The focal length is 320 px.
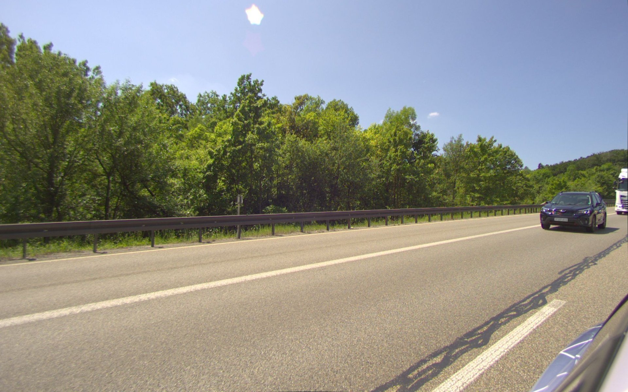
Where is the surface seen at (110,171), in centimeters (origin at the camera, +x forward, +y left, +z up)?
(1528, 937, 95)

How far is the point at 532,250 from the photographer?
340 inches

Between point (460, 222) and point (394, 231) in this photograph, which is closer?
point (394, 231)

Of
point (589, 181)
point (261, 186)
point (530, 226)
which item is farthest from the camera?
point (589, 181)

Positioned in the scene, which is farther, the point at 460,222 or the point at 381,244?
the point at 460,222

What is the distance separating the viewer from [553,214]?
45.9 ft

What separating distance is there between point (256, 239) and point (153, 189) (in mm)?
9649

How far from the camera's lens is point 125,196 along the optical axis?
633 inches

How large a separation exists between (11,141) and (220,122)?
54.9 feet

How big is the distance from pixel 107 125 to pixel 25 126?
302 cm

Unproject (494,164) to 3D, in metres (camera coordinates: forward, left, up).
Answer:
(37.21, -21.10, 3.03)

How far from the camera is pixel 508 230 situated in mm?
13261

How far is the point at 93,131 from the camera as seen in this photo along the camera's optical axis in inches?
502

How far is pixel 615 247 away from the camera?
30.5 feet

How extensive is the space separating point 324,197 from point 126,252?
1981cm

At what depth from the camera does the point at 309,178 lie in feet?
74.0

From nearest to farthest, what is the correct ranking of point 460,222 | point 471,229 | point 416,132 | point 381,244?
1. point 381,244
2. point 471,229
3. point 460,222
4. point 416,132

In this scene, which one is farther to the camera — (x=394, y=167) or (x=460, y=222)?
(x=394, y=167)

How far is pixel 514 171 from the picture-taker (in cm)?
4292

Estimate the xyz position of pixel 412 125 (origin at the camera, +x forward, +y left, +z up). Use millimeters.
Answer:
(33410, -10538, 6627)

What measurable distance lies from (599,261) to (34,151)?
1612 cm

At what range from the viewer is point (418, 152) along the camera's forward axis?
33.1 m

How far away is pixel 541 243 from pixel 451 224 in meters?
5.75
